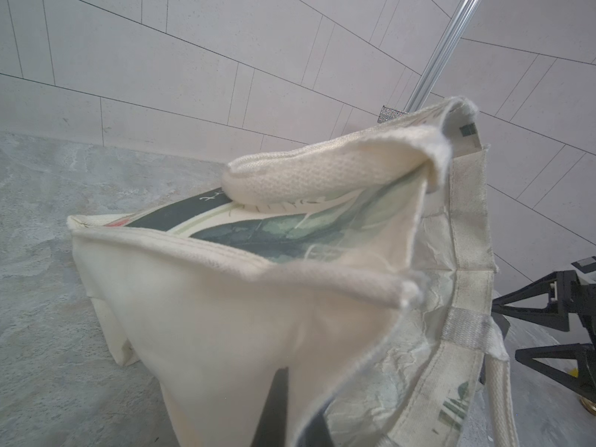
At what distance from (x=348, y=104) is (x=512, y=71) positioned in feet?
1.358

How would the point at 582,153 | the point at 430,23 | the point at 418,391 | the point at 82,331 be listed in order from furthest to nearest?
the point at 430,23, the point at 582,153, the point at 82,331, the point at 418,391

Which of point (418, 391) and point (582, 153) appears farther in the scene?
point (582, 153)

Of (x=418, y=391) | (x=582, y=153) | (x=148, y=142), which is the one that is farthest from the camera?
(x=582, y=153)

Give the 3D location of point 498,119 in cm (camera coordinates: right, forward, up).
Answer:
(53.7, 68.6, 25.9)

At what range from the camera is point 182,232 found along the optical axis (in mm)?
123

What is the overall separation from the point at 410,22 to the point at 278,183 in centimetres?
79.1

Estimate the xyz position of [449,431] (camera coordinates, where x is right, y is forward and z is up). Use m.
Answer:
(0.095, 0.154, -0.123)

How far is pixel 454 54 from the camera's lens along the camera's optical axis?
2.517 ft

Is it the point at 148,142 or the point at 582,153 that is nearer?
the point at 148,142

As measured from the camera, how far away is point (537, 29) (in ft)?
2.034

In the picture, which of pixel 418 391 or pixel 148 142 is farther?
pixel 148 142

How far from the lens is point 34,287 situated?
0.722 ft

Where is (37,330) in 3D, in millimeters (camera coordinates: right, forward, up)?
(-213, 195, -81)

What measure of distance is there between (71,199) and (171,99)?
27.6 cm

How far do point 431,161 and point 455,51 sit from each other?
93.1cm

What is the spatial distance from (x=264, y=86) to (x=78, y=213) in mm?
437

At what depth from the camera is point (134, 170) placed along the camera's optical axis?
0.423 m

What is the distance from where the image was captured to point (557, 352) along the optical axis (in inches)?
13.49

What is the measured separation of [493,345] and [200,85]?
0.591 meters

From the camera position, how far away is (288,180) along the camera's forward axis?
0.316 feet

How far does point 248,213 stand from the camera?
0.394 feet

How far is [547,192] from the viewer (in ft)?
2.005
